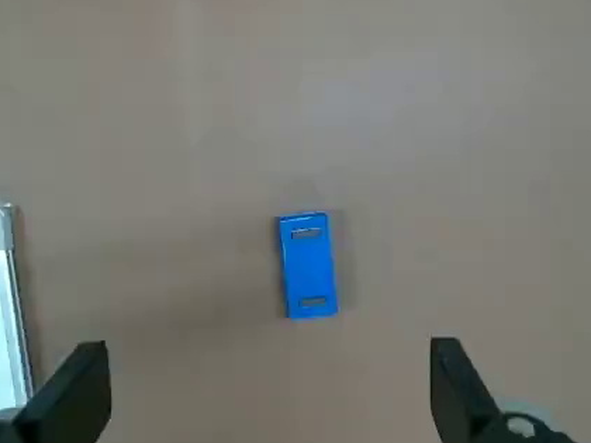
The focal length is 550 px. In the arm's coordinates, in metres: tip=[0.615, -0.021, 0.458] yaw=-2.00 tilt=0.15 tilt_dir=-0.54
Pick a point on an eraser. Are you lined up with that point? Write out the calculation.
Eraser: pixel (307, 267)
Where the gripper would land: (291, 214)
Error right in the image ≈ 0.016 m
Error up in the image ≈ -0.056 m
Image right, in the arm's axes = (cos(yaw), sin(yaw)) = (cos(-2.00), sin(-2.00)) = (-0.416, -0.909)
Image up, in the arm's axes = (-sin(yaw), cos(yaw)) = (0.909, -0.416)
Move = error right × image right + error up × image up = 0.016 × (-0.416, -0.909) + (-0.056) × (0.909, -0.416) = (-0.058, 0.009) m
New position = tip + move = (0.615, -0.021) + (-0.058, 0.009) = (0.557, -0.012) m
Length of the move = √((-0.058)² + 0.009²) = 0.059 m
Lined up (within 0.02 m)? 0.059 ≥ 0.02, so no
